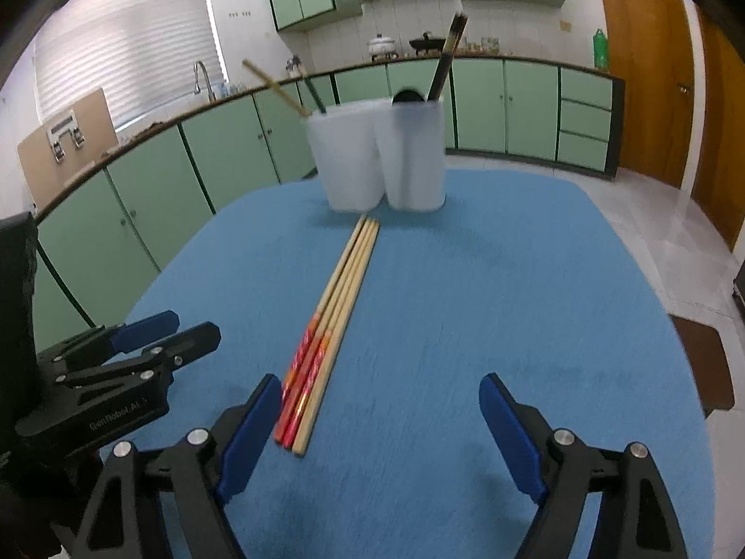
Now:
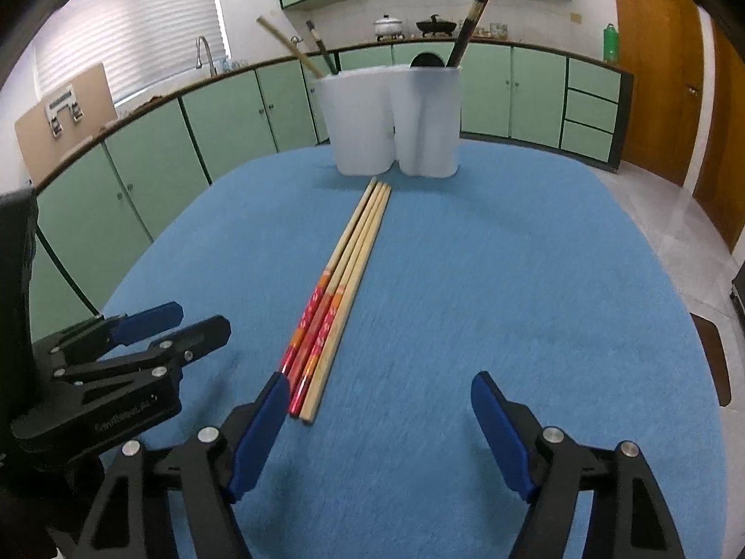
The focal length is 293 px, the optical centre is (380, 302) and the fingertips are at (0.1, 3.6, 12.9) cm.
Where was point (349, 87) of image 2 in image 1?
[335, 127]
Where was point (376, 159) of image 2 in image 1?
[364, 195]
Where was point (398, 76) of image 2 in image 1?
[382, 114]
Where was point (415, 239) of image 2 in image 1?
[401, 277]
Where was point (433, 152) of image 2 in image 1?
[419, 186]
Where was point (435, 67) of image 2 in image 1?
[417, 103]
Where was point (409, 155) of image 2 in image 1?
[397, 190]
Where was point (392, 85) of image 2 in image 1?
[376, 122]
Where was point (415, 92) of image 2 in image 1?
[398, 129]
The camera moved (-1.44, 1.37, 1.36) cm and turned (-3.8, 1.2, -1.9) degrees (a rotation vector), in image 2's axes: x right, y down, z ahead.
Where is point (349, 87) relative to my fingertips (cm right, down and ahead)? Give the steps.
Match in image 1: (335, 127)
Lens distortion: significant, but it mostly cancels in the depth
Corrected for the turn = (335, 127) rotated by (3.8, -1.2, 1.9) degrees = (333, 97)
Disparity in x = 333 - 349 = -16 px
Pixels from centre = 333 - 380 = -47 px
Depth = (focal length × move right - pixels from centre × move ahead) / disparity = (293 × (-1.44) - (-47) × 1.36) / (-16) = (-421.92 - (-63.92)) / (-16) = -358 / (-16) = 22.4 cm
Right of the camera ≈ -3.0 cm
Down from the camera ≈ -20.6 cm
Offset = (right, down, depth) - fingertips = (-3.0, -20.6, 22.4) - (0.1, 3.6, 12.9) = (-3.1, -24.2, 9.5) cm
If I closed now, would that point be between the fingertips? no
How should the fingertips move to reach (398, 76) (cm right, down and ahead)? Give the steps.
Match in image 1: (382, 114)
Lens distortion: too large to triangulate
Depth ≈ 20.9 cm
Right of the camera ≈ 1.7 cm
Down from the camera ≈ -20.7 cm
Offset = (right, down, depth) - fingertips = (1.7, -20.7, 20.9) - (0.1, 3.6, 12.9) = (1.6, -24.3, 8.0) cm
If I closed now, would that point be between the fingertips? no
